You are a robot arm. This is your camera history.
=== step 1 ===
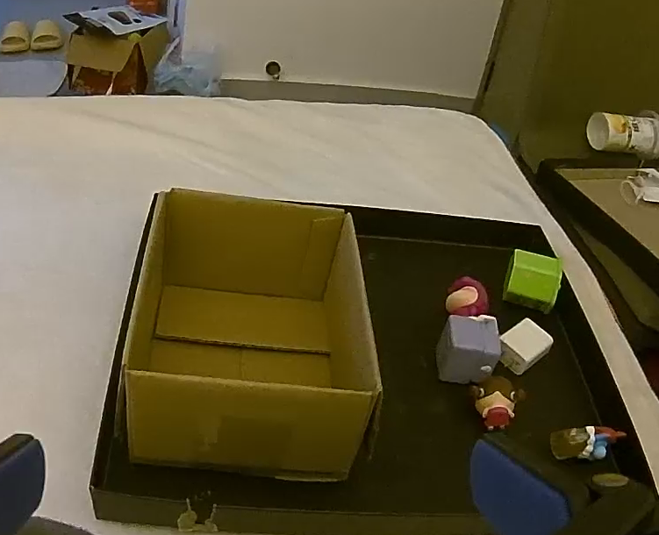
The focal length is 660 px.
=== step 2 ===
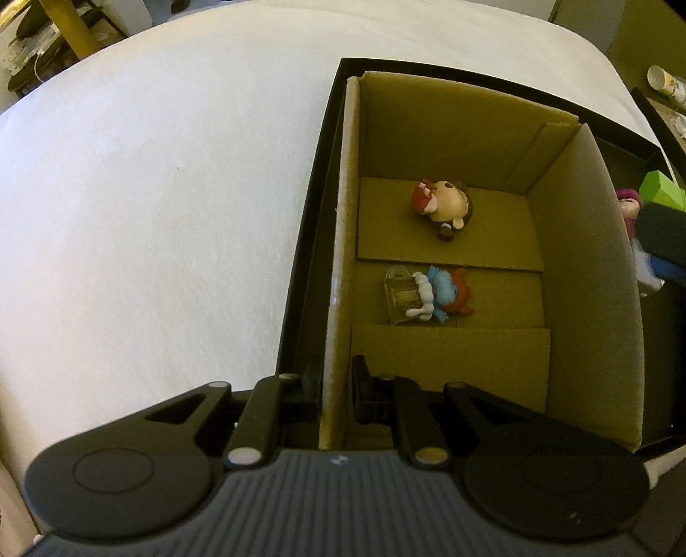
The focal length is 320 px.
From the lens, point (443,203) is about 18.2 centimetres away.
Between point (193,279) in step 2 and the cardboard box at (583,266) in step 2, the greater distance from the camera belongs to point (193,279) in step 2.
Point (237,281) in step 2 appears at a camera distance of 20.5 centimetres.
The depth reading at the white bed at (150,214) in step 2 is 22.7 centimetres.
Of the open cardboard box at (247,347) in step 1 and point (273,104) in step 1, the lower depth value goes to the open cardboard box at (247,347) in step 1.
